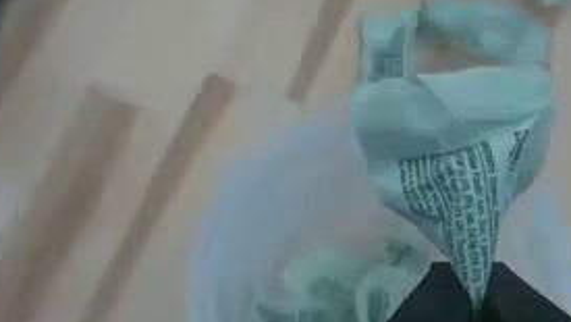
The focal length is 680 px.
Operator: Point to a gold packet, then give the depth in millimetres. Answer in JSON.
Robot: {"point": null, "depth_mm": null}
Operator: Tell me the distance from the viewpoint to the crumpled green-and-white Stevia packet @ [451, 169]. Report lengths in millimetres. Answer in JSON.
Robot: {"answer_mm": 101}
